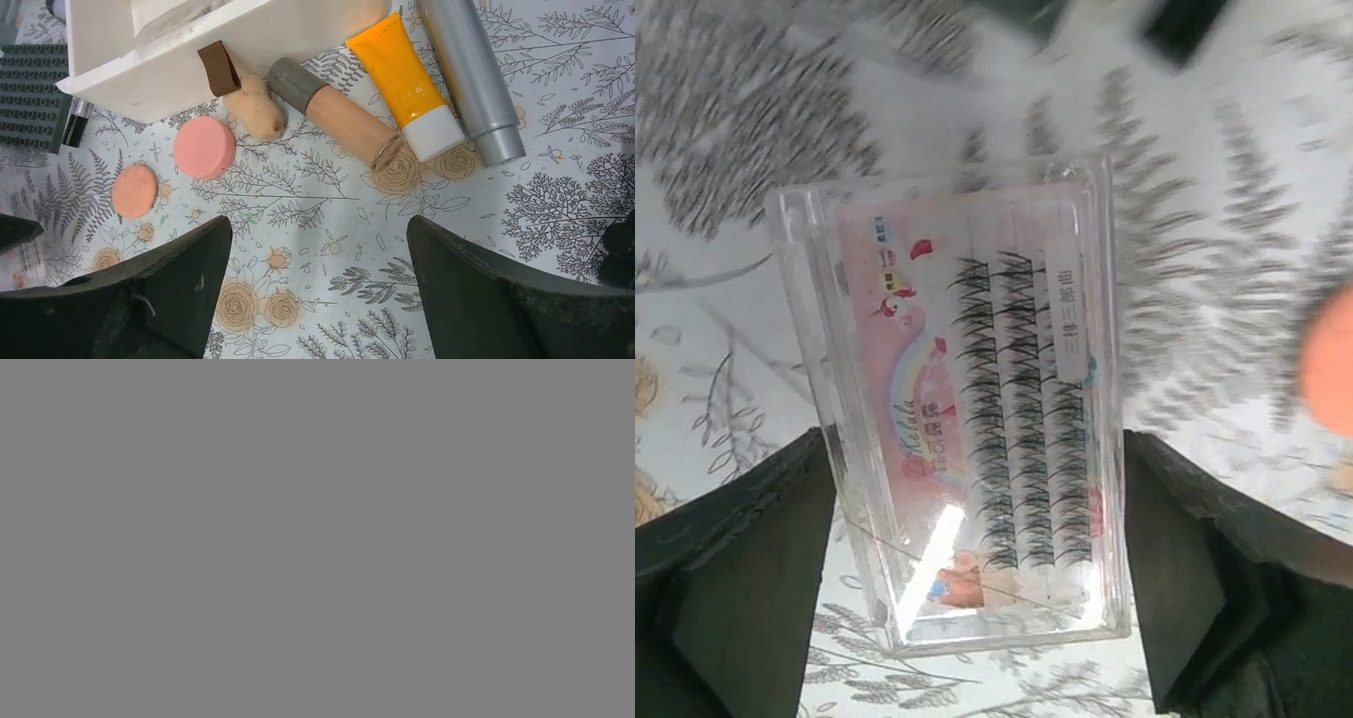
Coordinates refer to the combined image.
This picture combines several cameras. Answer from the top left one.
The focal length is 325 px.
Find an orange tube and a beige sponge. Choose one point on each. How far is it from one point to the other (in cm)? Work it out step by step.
Orange tube: at (403, 74), depth ≈ 23.2 cm
Beige sponge: at (255, 108), depth ≈ 25.0 cm
Difference in the image plane ≈ 11.2 cm
Depth difference = 25.0 - 23.2 = 1.8 cm
Distance = √(difference in the image plane² + depth difference²) = √(11.2² + 1.8²) = 11.3 cm
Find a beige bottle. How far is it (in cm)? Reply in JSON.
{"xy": [341, 123], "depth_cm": 23.2}
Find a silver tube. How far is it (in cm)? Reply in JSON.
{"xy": [471, 74], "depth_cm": 20.9}
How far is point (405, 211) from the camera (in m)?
0.24
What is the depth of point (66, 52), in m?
0.36
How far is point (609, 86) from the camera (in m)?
0.21
